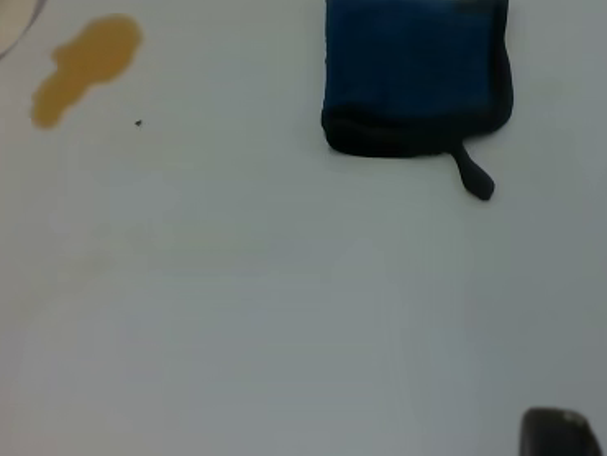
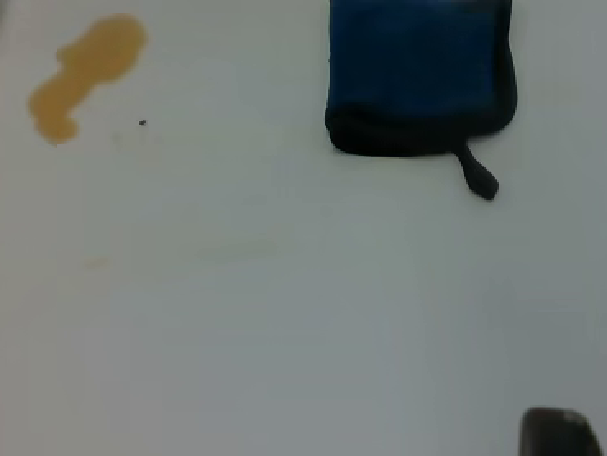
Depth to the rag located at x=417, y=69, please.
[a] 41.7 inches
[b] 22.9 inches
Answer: b
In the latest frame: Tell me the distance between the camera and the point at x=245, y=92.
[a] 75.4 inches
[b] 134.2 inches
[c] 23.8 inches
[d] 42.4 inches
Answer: c
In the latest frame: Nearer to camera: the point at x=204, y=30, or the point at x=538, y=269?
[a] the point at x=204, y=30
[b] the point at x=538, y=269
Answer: b
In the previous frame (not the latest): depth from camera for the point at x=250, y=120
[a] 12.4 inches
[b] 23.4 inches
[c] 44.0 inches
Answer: b
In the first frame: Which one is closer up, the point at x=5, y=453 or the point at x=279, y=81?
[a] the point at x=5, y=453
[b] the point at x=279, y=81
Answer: a
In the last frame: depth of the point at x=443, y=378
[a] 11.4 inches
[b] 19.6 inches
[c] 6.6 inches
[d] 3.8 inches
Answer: b
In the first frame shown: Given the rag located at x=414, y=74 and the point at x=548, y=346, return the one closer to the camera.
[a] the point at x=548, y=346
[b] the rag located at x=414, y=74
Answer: a
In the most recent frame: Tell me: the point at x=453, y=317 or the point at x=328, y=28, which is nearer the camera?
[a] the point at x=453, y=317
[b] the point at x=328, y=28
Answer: a
